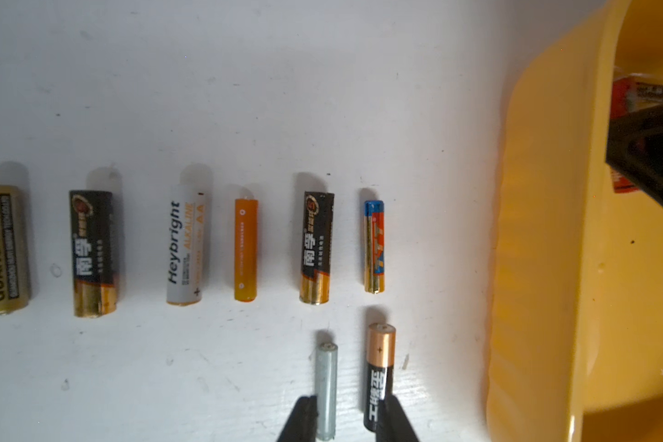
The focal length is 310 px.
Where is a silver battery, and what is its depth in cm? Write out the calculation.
Position in the image: (325, 374)
Edges: (324, 441), (326, 342)
Size in pixels = √((326 - 324)² + (441 - 342)²) = 99 px
Real size ≈ 4.6 cm
Depth = focal length × real size / size in pixels = 310 × 4.6 / 99 = 14.4 cm
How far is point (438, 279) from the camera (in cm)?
16.6
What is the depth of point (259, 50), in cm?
14.2
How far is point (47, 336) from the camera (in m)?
0.134
